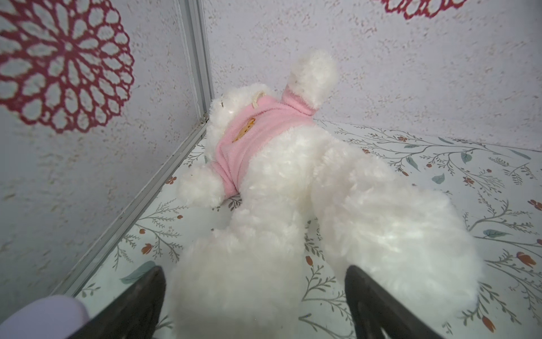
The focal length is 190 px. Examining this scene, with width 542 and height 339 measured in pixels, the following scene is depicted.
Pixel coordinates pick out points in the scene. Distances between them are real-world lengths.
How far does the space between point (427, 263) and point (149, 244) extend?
24.2 cm

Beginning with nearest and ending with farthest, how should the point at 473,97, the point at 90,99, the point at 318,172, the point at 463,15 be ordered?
1. the point at 318,172
2. the point at 90,99
3. the point at 463,15
4. the point at 473,97

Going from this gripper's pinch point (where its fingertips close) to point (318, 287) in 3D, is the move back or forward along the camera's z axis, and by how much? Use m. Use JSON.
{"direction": "forward", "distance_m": 0.085}

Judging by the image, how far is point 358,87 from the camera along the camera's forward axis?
380mm

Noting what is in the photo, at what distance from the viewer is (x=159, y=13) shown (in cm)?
31.5

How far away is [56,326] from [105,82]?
10.19 inches

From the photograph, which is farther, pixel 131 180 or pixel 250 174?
pixel 131 180

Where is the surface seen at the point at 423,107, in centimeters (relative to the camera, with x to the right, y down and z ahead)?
(32.7, -11.0, 37.2)

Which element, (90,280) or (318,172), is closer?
(318,172)

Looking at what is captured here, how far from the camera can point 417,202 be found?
9.8 centimetres

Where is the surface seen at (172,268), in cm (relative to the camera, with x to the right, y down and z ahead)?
(-8.9, 9.9, 19.7)

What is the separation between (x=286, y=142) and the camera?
0.18 meters

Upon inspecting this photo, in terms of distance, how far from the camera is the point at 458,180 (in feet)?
0.89

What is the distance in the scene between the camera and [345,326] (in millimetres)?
160

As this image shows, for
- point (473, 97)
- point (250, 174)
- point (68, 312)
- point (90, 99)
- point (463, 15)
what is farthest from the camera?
point (473, 97)

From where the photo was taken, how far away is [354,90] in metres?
0.39

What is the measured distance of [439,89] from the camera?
34.9 centimetres

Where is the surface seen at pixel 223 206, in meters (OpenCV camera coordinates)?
(-0.046, 0.049, 0.249)

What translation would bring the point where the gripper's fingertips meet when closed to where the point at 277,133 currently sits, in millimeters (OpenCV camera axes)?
(19, -81, 88)

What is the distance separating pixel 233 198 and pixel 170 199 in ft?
0.28

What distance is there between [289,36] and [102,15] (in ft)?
0.94

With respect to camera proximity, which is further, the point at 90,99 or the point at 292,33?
the point at 292,33

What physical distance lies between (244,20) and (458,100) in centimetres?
42.5

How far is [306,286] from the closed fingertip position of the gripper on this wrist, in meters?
0.11

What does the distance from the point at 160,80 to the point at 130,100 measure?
7.4 centimetres

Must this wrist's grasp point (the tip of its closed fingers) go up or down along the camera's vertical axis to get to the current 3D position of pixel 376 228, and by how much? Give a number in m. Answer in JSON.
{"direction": "up", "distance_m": 0.021}

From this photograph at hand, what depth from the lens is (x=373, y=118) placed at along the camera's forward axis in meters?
0.41
